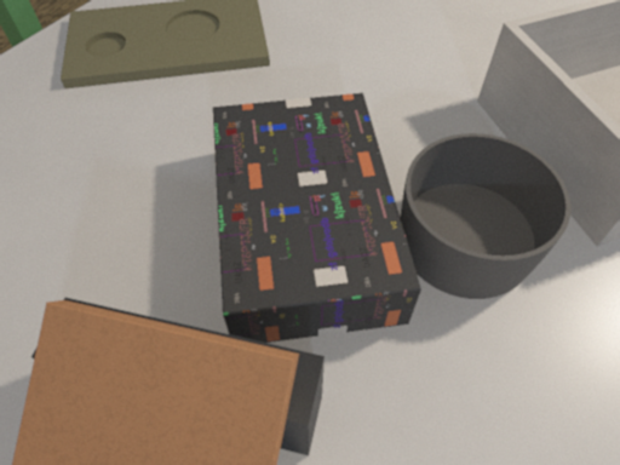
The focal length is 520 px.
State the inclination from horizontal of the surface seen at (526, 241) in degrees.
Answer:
About 0 deg
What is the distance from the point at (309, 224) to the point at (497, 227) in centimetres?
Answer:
About 13.1 cm
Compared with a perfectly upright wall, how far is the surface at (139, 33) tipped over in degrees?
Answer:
About 90 deg
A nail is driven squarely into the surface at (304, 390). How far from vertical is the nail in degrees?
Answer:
About 0 deg
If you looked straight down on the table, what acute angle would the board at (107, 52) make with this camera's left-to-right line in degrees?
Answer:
About 10 deg
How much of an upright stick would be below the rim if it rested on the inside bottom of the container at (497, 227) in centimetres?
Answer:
About 4.4 cm
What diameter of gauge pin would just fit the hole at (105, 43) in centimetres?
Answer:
About 3.5 cm
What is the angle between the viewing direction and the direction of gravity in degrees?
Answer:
About 35 deg
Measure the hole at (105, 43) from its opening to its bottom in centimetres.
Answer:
About 0.6 cm
